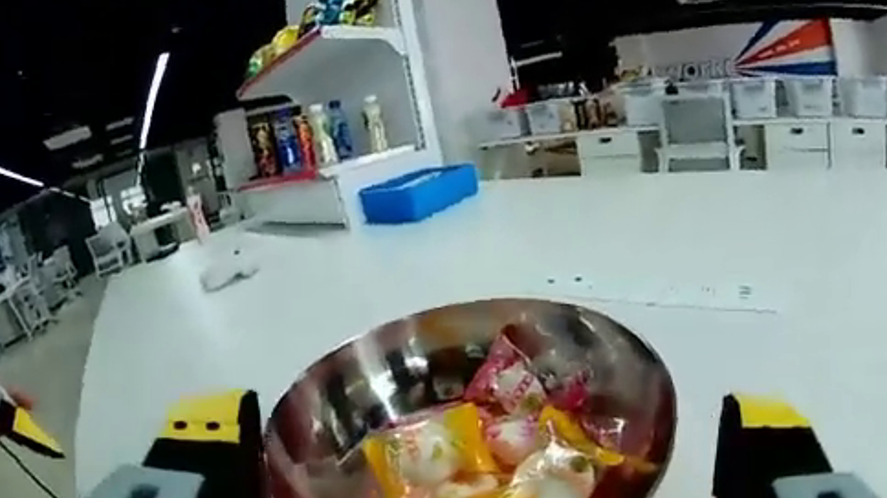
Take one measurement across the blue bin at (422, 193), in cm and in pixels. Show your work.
True size ≈ 31.3 cm
Edge pixels: (364, 211), (477, 179)
Apparent size = √((477 − 364)² + (211 − 179)²) = 117 px
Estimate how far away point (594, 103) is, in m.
2.365
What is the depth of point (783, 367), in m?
0.210
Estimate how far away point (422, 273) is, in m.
0.574
